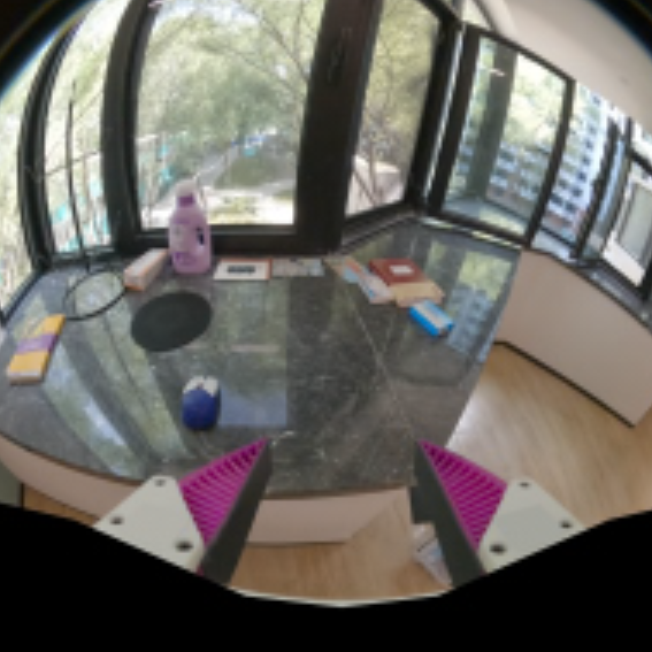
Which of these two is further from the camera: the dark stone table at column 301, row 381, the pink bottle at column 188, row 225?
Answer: The pink bottle
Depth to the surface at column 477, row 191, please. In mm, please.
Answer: About 1275 mm
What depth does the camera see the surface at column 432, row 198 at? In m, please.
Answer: About 1.322 m
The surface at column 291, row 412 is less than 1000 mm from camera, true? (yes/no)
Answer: Yes
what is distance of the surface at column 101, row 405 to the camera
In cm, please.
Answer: About 45.4 cm
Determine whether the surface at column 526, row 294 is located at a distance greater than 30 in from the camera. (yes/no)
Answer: Yes
